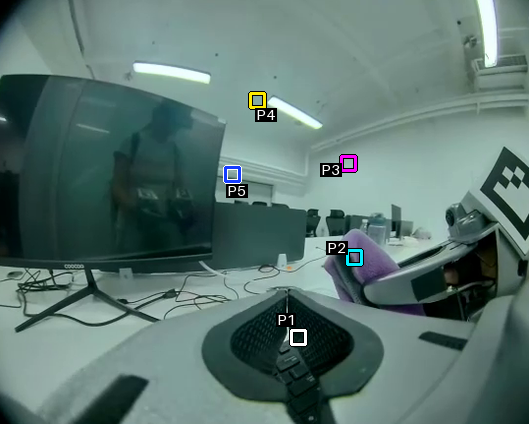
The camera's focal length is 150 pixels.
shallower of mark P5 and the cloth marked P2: The cloth marked P2
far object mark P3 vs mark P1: Mark P3
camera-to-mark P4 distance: 276 cm
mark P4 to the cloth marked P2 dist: 357 cm
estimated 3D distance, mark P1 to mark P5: 367 cm
